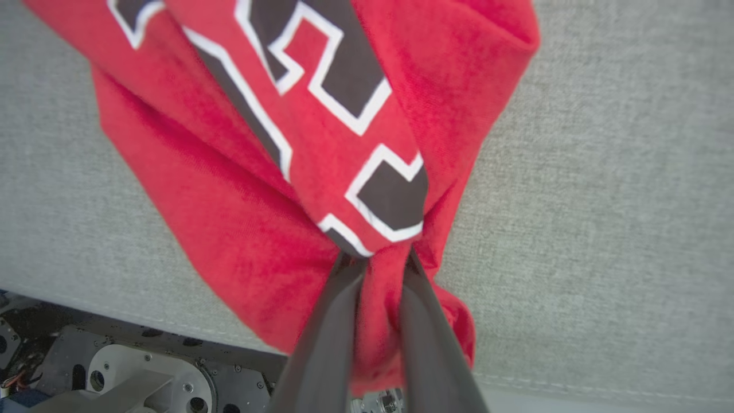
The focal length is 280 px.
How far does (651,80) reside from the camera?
0.264 feet

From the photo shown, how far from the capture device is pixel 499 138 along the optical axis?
8.8 cm

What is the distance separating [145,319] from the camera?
4.44 inches

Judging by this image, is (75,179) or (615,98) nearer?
(615,98)

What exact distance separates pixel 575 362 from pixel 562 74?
3.78 inches

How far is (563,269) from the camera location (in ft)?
0.30

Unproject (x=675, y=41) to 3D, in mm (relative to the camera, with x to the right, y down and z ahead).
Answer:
(92, -49, 78)

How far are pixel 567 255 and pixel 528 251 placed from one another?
0.01 meters

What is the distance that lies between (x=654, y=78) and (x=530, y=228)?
57 millimetres

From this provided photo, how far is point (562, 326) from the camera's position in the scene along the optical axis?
9.5 centimetres

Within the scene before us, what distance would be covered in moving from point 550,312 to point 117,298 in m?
0.17

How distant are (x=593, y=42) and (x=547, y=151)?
0.03 metres

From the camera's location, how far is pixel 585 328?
94 millimetres

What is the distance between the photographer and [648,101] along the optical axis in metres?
0.08

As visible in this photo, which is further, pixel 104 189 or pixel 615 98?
pixel 104 189

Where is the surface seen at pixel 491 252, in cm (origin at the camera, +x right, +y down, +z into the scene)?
(4.2, 1.6, 9.4)

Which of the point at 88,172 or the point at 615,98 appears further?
the point at 88,172

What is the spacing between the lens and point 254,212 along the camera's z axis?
0.307 feet

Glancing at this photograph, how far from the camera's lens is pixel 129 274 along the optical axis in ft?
0.36

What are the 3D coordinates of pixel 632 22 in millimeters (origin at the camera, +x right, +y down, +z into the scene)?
(79, -55, 79)
